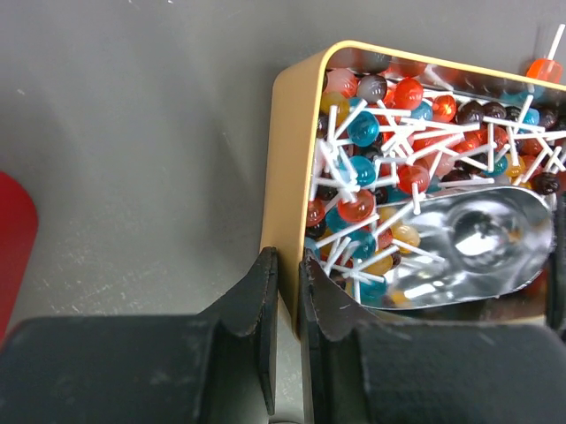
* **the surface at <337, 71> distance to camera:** 15.0 cm
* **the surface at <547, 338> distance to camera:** 3.2 cm
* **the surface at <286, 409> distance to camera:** 20.2 cm
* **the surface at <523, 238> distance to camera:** 17.0 cm
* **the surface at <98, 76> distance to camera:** 13.4 cm
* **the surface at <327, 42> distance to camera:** 16.4 cm
